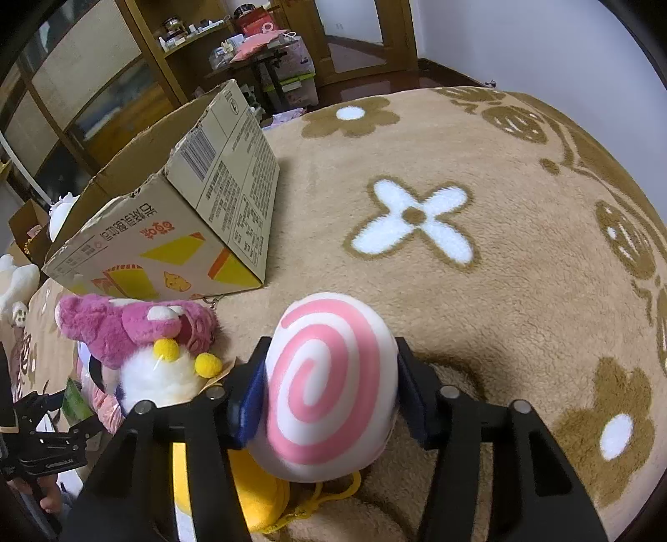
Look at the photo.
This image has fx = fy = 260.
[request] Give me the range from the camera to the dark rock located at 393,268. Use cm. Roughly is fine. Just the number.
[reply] dark rock not found
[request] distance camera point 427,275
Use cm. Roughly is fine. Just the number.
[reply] 15
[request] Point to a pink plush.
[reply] 138,329
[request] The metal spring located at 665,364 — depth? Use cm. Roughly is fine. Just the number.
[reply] not in the image
